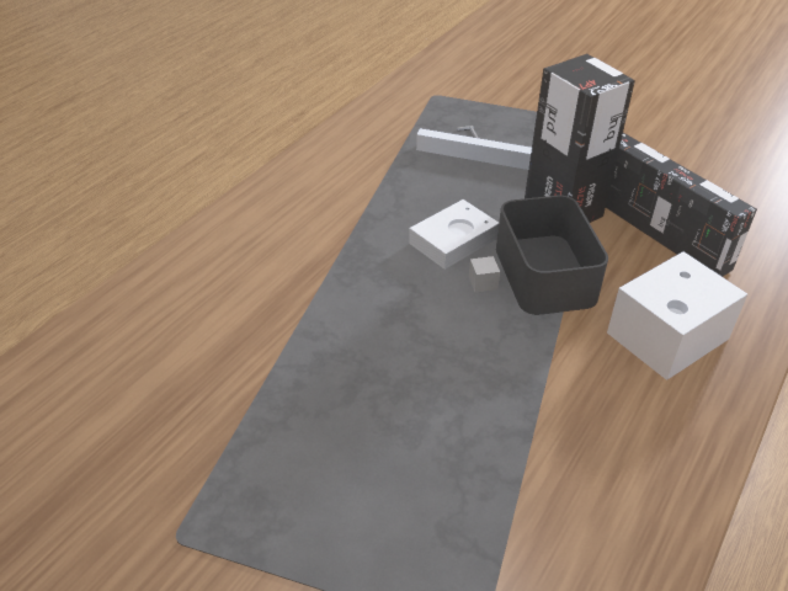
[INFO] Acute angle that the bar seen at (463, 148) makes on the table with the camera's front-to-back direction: 73°
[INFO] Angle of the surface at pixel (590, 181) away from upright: 0°
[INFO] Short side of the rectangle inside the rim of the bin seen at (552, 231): 7cm
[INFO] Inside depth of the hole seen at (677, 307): 1cm
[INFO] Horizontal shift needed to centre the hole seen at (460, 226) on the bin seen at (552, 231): 9cm
